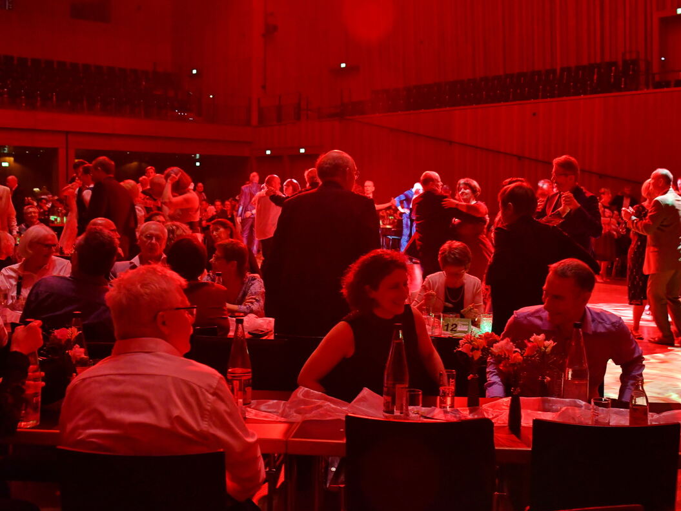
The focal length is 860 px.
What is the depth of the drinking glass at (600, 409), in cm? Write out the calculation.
Opposite edges: (600, 397), (600, 425)
True span ≈ 8.5 cm
Span in pixels = 425 - 397 = 28 px
Distance from the camera = focal length * true span / span in pixels = 860 * 8.5 / 28 = 261.1 cm
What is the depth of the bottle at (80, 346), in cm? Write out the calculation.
Opposite edges: (73, 312), (85, 369)
True span ≈ 20.7 cm
Span in pixels = sqrt((85 - 73)^2 + (369 - 312)^2) = 58 px
Distance from the camera = focal length * true span / span in pixels = 860 * 20.7 / 58 = 306.9 cm
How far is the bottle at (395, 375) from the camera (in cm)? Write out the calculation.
Opposite edges: (398, 323), (394, 415)
True span ≈ 30.4 cm
Span in pixels = sqrt((398 - 394)^2 + (415 - 323)^2) = 92 px
Distance from the camera = focal length * true span / span in pixels = 860 * 30.4 / 92 = 284.2 cm
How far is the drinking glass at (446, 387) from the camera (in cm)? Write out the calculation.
Opposite edges: (447, 369), (445, 409)
True span ≈ 13.4 cm
Span in pixels = sqrt((447 - 445)^2 + (409 - 369)^2) = 40 px
Distance from the camera = focal length * true span / span in pixels = 860 * 13.4 / 40 = 288.1 cm
